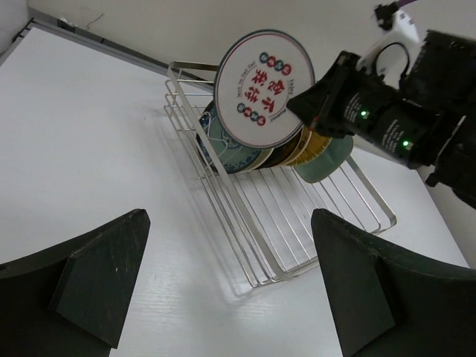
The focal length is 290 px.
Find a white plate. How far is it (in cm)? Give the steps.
Pixel: (265, 70)
Opposite edges: (246, 145), (278, 31)
Size in the image = √((278 - 246)² + (145 - 31)²) = 118 px
True size ≈ 17.3 cm
Depth = focal length × true size / size in the image = 290 × 17.3 / 118 = 42.5 cm
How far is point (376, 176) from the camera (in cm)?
80.8
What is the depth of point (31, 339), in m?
0.069
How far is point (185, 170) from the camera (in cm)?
50.9
